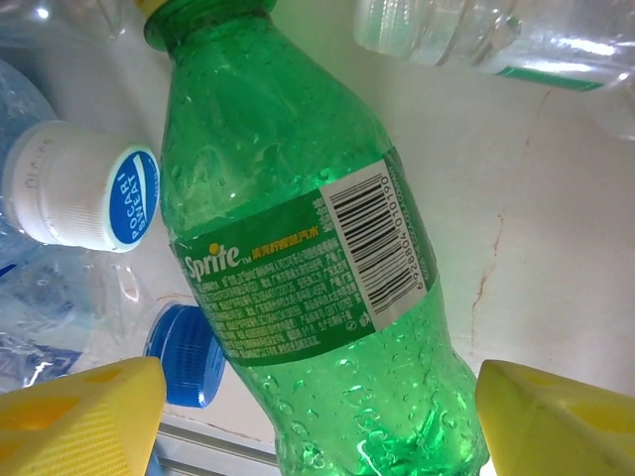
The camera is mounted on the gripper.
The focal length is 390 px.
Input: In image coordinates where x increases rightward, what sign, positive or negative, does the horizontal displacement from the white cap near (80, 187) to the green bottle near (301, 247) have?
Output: Positive.
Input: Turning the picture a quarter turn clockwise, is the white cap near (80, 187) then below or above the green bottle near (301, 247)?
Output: Above.
